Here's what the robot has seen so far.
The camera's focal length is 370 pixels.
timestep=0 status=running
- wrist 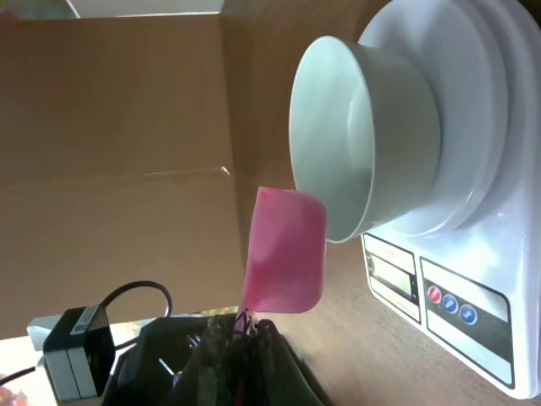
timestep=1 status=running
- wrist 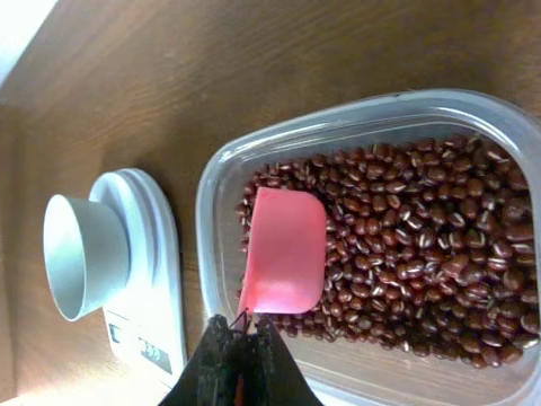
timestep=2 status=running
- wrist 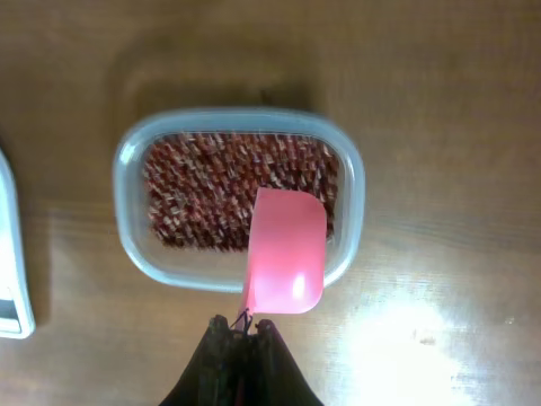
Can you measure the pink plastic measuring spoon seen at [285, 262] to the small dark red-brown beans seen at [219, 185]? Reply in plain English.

It comes to 16.3 cm.

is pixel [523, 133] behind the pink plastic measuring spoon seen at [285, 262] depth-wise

yes

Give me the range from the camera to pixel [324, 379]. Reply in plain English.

That's 34.8 cm.

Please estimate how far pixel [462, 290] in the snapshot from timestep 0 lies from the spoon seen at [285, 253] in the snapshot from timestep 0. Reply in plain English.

~15.6 cm

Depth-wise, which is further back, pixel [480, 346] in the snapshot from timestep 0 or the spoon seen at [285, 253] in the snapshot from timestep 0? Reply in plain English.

Pixel [480, 346] in the snapshot from timestep 0, I'd say.

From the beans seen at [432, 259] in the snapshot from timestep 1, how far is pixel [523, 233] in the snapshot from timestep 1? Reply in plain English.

Best guess: 3.4 cm.

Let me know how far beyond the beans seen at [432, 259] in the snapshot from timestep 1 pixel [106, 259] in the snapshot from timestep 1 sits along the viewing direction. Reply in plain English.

I'd say 16.4 cm.

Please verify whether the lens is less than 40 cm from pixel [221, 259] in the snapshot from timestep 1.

yes

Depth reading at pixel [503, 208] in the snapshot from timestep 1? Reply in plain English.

Roughly 12.8 cm from the viewpoint.

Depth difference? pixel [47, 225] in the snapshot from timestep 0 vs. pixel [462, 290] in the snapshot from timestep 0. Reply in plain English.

Around 68.5 cm, I think.

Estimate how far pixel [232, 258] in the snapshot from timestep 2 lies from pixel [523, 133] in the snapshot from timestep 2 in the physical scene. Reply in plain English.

approx 23.9 cm

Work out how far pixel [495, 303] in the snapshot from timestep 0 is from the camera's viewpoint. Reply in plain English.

Roughly 19.6 cm.

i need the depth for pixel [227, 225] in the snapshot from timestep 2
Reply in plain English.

27.1 cm.

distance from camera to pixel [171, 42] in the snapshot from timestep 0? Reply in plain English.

93.0 cm.

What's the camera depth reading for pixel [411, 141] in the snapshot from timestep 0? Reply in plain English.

Close to 18.0 cm.

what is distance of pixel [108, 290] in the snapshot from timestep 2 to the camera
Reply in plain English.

Looks like 33.9 cm.

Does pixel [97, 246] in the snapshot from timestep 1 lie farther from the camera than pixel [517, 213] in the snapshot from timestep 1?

yes

